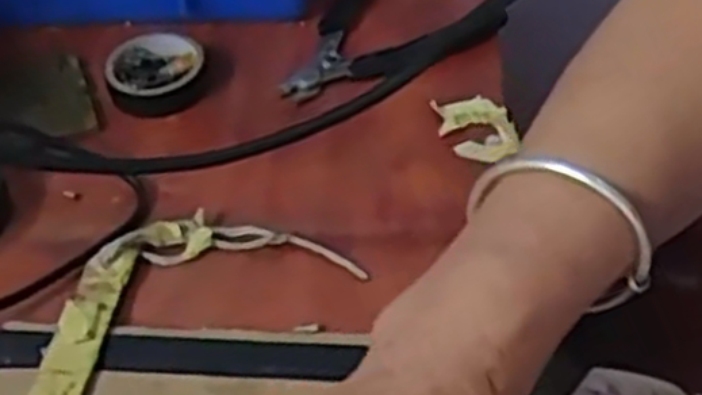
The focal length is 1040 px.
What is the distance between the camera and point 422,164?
45.7cm

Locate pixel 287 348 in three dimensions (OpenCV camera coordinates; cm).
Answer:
(-2.3, 5.6, 38.9)

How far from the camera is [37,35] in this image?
0.538 m

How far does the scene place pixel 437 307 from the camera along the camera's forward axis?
299 millimetres

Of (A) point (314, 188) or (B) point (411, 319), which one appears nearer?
(B) point (411, 319)

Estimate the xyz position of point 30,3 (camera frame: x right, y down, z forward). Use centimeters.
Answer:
(-16.1, -9.8, 52.6)

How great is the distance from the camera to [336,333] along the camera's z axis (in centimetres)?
39.4

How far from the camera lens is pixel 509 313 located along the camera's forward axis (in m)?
0.287

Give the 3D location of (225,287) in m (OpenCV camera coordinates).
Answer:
(-0.050, 0.036, 0.418)

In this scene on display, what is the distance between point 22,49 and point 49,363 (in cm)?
20.3

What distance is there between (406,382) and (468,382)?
0.016 m

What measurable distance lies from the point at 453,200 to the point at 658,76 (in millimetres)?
122

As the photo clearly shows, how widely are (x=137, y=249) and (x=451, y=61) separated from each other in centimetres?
18.6

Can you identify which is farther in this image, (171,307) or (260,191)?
(260,191)

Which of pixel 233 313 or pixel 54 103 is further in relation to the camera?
pixel 54 103

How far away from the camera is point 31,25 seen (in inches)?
21.31

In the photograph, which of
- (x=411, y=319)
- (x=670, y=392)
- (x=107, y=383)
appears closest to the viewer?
(x=411, y=319)

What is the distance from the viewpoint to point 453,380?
265 millimetres

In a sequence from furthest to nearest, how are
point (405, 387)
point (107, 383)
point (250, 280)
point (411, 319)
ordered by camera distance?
1. point (250, 280)
2. point (107, 383)
3. point (411, 319)
4. point (405, 387)

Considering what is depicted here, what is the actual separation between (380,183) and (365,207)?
0.016 metres

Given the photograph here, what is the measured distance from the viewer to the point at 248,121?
491 millimetres

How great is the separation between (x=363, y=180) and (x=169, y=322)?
0.346ft

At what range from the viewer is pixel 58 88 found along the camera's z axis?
49.9cm
